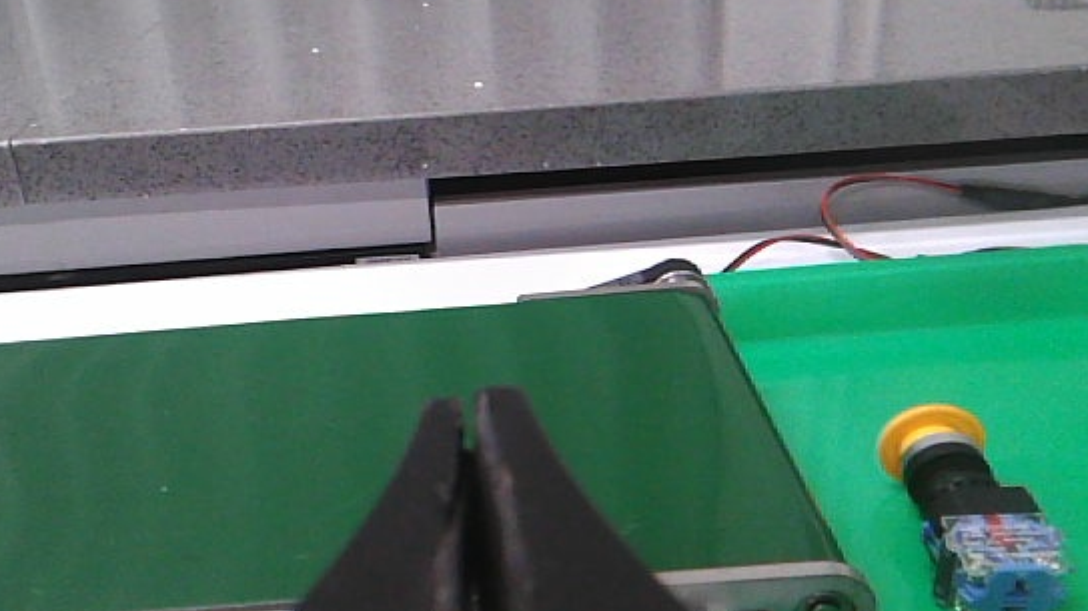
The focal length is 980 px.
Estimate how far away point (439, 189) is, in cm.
58.9
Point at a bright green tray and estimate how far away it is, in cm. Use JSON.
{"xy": [948, 323], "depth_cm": 48.0}
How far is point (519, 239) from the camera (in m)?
0.601
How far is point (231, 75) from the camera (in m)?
0.641
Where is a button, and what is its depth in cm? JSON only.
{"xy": [960, 515], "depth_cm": 32.4}
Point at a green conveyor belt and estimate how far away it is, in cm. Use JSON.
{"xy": [229, 445], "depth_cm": 32.6}
